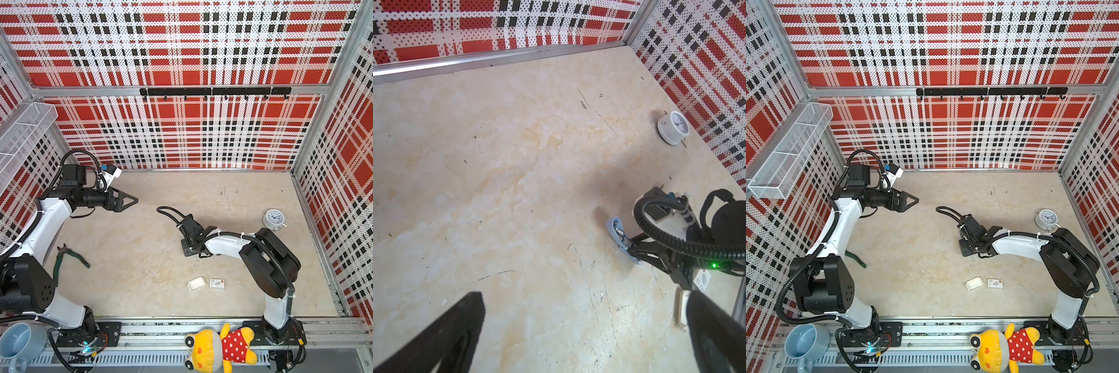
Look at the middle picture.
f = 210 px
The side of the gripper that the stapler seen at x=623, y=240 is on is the right.
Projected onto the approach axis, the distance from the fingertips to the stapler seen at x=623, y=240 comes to 9.7 in.
